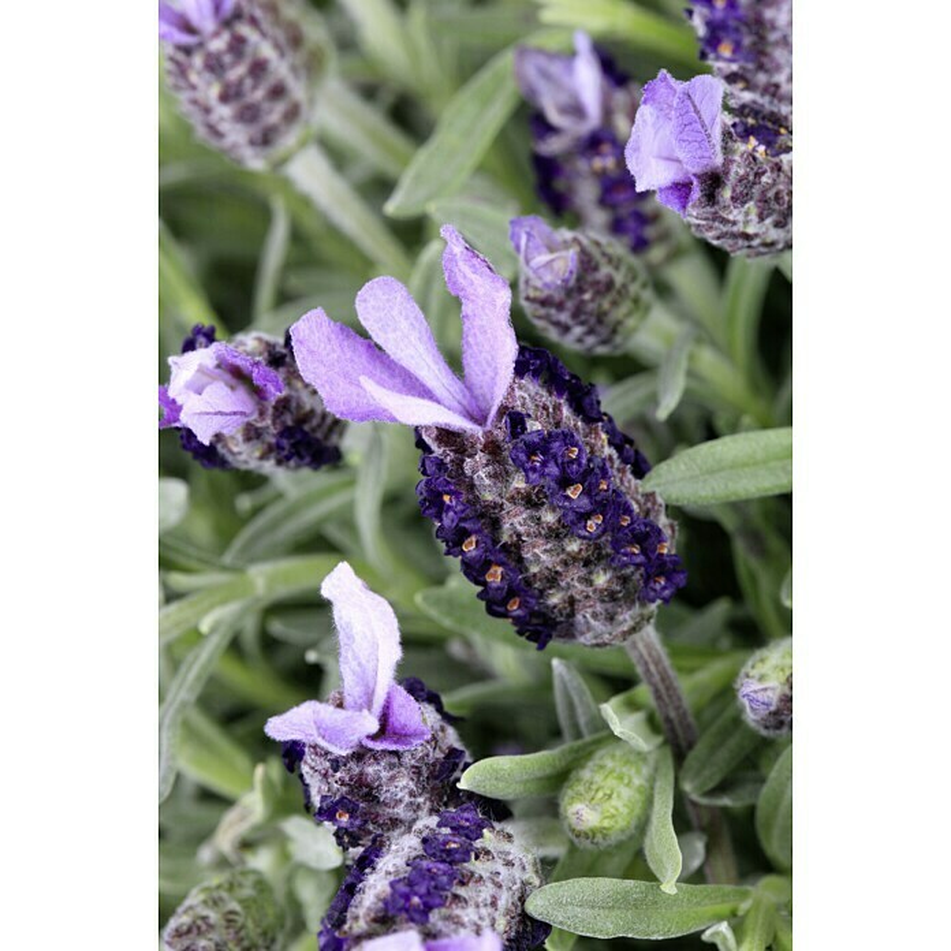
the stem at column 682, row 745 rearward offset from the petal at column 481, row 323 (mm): 33
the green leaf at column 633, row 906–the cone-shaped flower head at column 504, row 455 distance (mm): 44
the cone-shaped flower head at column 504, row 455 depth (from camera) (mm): 172
